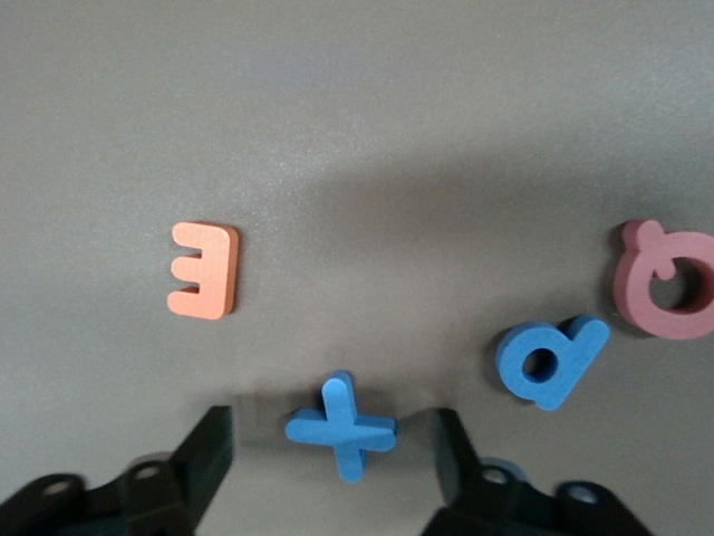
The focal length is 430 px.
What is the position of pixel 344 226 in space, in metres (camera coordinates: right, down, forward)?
(-0.005, -0.015, 0.143)

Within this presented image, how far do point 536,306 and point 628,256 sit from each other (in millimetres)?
31

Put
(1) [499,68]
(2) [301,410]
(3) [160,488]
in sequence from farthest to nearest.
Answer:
(2) [301,410], (1) [499,68], (3) [160,488]

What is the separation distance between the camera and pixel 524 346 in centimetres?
13.5

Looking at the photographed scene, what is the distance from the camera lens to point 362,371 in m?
0.150

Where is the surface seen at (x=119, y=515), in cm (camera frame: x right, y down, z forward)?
(-5.7, 5.7, 10.1)

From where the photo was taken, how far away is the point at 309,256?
0.479 feet

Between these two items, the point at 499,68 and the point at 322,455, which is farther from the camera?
the point at 322,455

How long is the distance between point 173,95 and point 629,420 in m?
0.186

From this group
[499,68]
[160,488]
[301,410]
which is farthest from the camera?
[301,410]

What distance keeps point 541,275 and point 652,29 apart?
7.8 centimetres

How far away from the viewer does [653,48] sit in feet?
0.413

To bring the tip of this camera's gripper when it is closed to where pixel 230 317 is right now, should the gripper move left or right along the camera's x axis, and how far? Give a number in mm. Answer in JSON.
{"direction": "left", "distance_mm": 36}

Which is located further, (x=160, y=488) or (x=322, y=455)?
(x=322, y=455)

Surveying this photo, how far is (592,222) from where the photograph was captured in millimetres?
135

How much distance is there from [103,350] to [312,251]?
8.8cm

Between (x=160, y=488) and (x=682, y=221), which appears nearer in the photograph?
(x=160, y=488)

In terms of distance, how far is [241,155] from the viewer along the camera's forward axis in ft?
0.470

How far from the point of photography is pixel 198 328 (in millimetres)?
154

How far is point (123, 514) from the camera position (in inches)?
3.90

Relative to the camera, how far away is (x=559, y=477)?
0.149 metres

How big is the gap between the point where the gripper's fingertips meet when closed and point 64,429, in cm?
10.5

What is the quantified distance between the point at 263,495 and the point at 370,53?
0.523ft

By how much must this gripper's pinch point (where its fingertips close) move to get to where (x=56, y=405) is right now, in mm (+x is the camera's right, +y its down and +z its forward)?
(-107, -11, 1)

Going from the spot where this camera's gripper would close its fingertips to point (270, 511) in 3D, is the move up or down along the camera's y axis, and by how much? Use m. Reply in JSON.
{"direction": "down", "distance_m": 0.028}

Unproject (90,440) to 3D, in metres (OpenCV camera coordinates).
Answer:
(-0.104, 0.065, 0.166)
